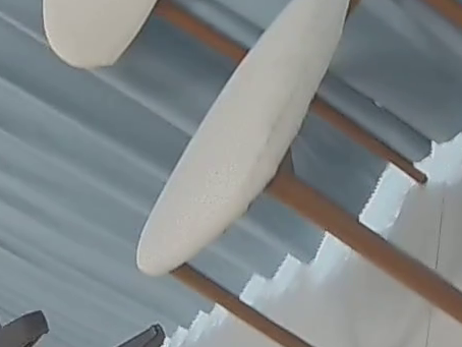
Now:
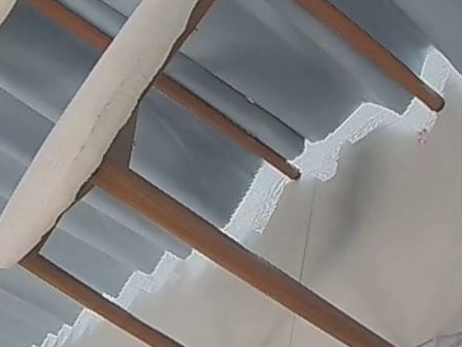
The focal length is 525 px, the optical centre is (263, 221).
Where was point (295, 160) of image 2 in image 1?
[422, 164]
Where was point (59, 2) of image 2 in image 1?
[190, 14]
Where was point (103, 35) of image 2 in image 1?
[237, 45]
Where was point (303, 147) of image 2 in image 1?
[430, 150]
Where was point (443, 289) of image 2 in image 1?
out of view
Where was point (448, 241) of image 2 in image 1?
out of view
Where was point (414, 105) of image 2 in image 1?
out of view
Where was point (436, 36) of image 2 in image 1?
out of view
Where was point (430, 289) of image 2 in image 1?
out of view
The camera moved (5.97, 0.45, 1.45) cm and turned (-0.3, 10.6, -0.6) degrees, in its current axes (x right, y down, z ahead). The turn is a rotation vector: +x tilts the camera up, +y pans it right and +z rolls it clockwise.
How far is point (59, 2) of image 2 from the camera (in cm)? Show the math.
In image 1: (190, 14)
Lens distortion: too large to triangulate
Depth by eye ≈ 78.7 cm
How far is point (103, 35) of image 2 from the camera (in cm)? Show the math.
In image 1: (237, 45)
Lens distortion: too large to triangulate
Depth by eye ≈ 82.5 cm
